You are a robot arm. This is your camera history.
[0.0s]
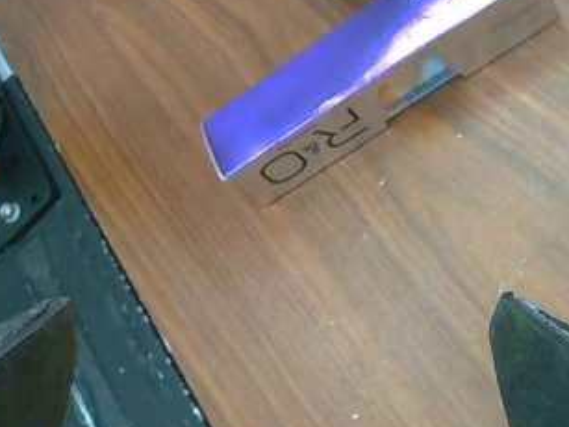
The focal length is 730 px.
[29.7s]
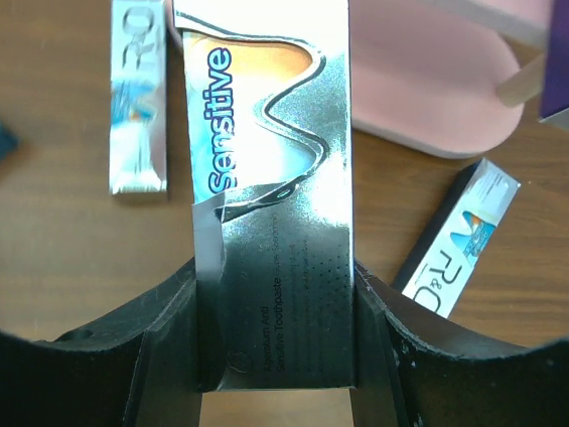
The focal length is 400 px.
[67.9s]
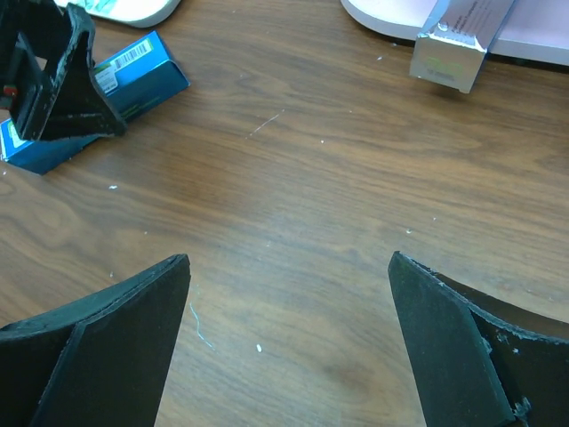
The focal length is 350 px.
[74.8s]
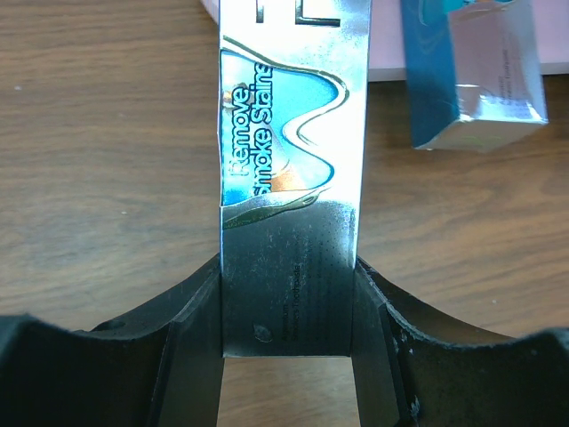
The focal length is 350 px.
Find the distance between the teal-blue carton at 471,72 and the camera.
The teal-blue carton at 471,72 sits about 6.3 inches away.
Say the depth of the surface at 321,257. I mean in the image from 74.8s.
Estimated at 4.7 inches.
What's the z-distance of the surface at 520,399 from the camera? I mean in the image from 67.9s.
Close to 2.5 inches.
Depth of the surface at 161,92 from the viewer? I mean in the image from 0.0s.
19.1 inches, roughly.
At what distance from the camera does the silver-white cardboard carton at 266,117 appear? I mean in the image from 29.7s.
I'd estimate 4.3 inches.
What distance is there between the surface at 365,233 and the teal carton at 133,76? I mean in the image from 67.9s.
Roughly 10.2 inches in a straight line.
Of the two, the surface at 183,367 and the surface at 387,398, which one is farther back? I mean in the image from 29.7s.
The surface at 183,367.
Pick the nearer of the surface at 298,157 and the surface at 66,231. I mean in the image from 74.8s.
Should be the surface at 298,157.
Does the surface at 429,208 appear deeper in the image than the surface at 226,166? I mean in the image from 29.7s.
yep
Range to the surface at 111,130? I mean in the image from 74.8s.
About 7.9 inches.
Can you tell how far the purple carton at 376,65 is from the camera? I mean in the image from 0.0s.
Estimated at 14.0 inches.
